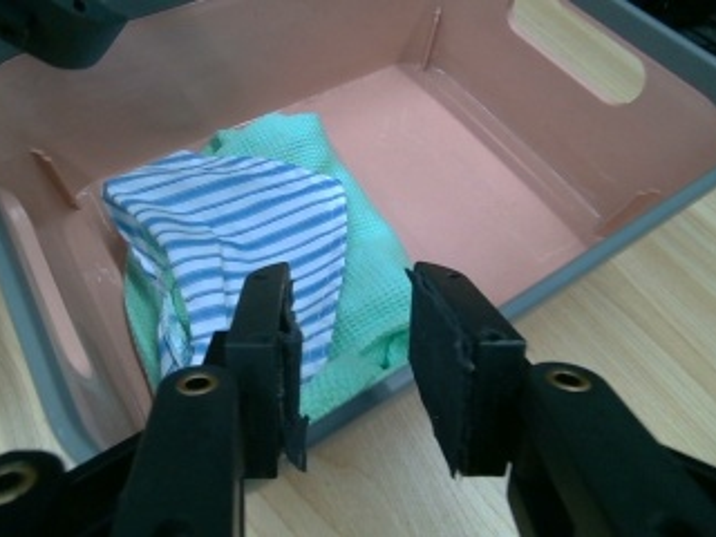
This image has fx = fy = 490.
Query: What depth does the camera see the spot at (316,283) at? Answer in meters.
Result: 0.199 m
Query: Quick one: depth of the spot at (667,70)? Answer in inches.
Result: 8.8 in
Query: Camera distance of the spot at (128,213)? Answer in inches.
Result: 7.8 in
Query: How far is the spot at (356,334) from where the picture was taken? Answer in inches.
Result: 7.2 in
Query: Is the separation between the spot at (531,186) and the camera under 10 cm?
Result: no
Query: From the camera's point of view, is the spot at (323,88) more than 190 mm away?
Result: yes
